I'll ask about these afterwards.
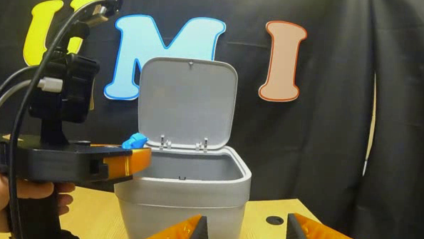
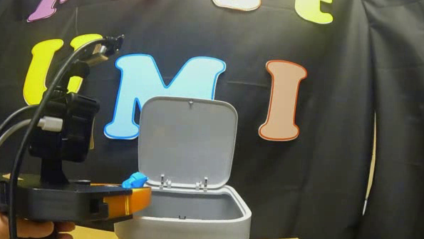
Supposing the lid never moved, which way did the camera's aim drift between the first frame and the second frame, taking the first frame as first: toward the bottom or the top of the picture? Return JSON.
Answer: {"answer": "the top"}
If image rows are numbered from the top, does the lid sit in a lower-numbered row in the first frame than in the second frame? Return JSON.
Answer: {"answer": "yes"}
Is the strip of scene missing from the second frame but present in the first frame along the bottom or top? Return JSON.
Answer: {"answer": "bottom"}
